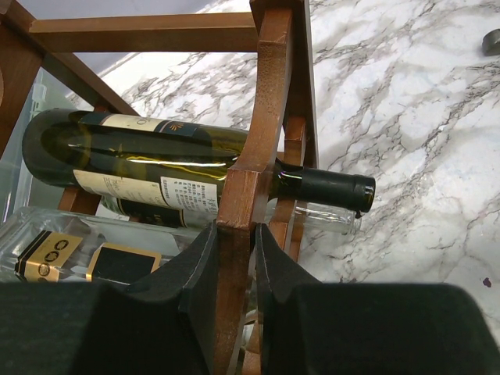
Would you say the wine rack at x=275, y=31 is left or right of the gripper? -> right
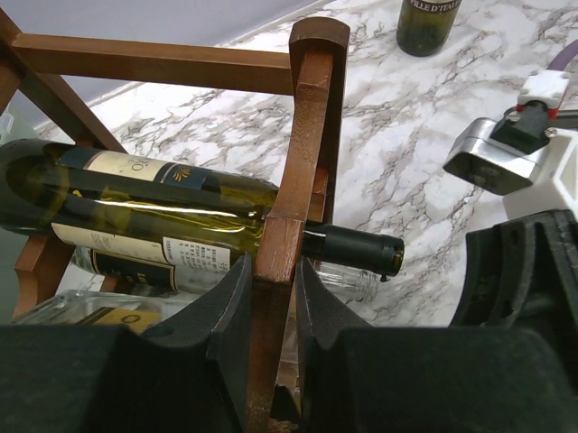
Would you say the rack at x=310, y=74 is left or right of the gripper? -> right
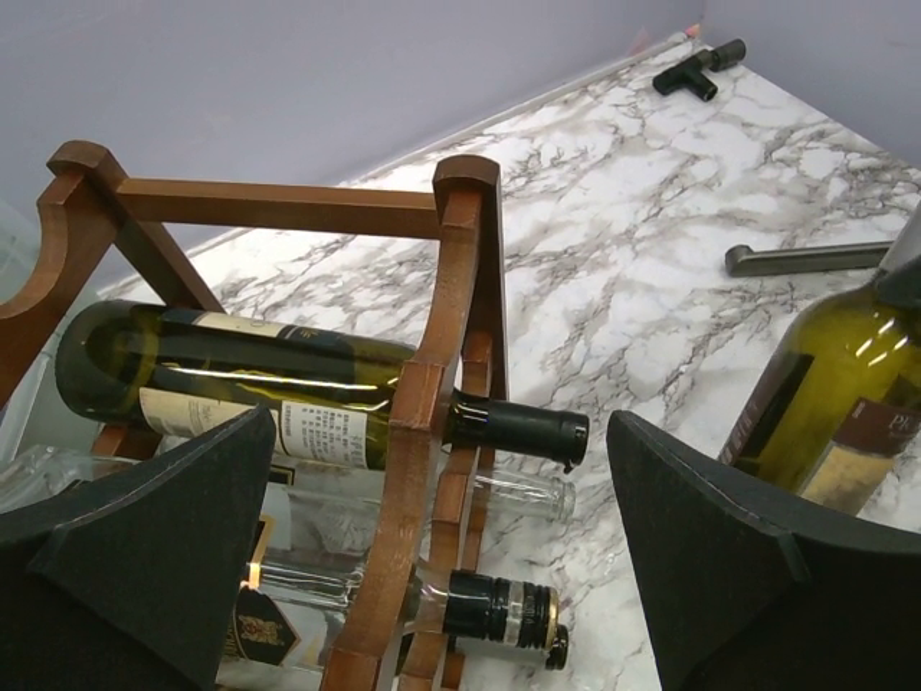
Would you say the wine rack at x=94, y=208 is left or right of the gripper? -> left
